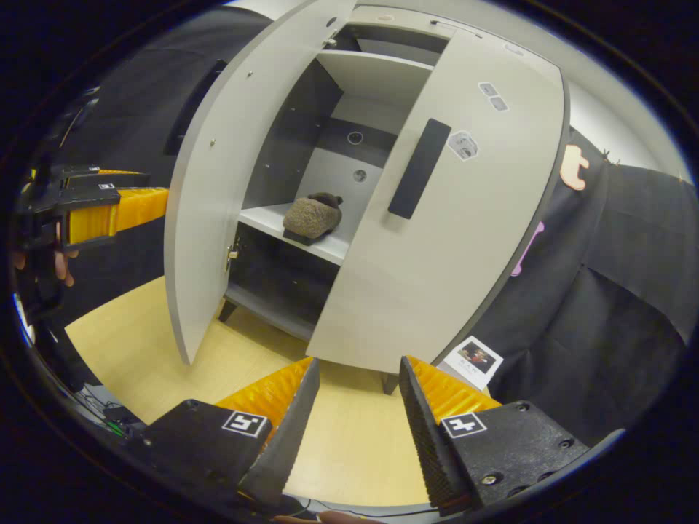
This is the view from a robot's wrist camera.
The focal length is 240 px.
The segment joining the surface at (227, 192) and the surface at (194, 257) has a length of 0.122 meters.
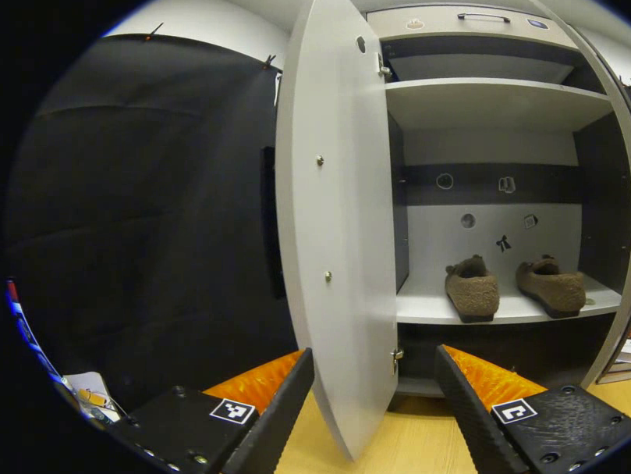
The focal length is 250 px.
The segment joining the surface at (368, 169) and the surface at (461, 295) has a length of 0.262 meters.
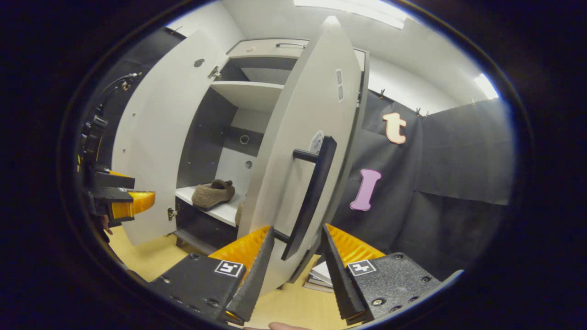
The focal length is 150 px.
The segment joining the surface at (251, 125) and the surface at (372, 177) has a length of 0.817 meters.
